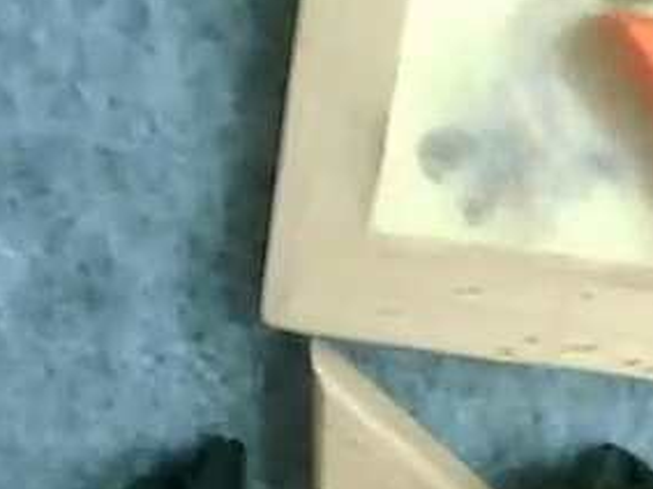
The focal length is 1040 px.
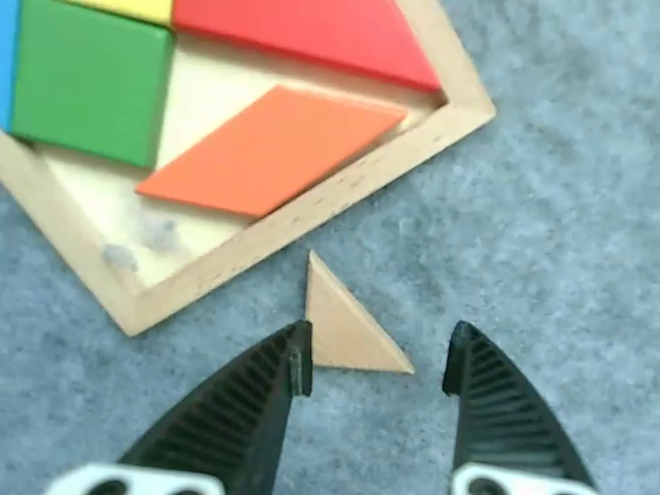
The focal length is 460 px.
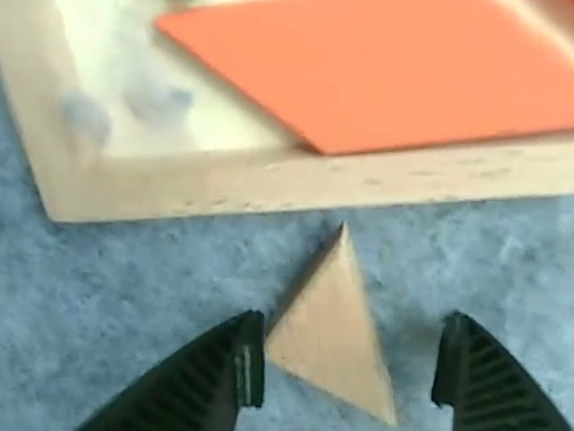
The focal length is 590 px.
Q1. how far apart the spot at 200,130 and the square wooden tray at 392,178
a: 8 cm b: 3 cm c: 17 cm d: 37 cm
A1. b

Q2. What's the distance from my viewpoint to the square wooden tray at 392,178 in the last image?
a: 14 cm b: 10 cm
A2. b

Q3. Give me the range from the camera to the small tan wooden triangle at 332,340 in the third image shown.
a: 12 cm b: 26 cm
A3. a

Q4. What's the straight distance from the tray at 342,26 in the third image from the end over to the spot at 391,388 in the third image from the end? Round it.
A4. 4 cm

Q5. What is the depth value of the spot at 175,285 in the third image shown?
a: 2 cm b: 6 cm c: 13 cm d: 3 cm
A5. c

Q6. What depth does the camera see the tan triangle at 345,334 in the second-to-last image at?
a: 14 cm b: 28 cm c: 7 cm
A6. a

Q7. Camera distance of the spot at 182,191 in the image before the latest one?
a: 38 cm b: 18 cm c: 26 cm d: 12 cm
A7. d

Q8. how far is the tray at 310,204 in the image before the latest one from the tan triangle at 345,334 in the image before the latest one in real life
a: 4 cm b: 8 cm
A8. a

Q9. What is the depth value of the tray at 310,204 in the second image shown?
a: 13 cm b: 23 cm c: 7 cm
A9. a

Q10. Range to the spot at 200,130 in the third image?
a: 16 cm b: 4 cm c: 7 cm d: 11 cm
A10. d

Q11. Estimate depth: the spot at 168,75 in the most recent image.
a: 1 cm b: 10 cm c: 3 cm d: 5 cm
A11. b

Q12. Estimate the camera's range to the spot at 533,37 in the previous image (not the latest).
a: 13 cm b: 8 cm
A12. a

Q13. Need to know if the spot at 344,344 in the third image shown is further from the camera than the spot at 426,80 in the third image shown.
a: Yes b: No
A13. a

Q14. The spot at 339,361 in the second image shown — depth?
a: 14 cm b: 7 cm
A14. a

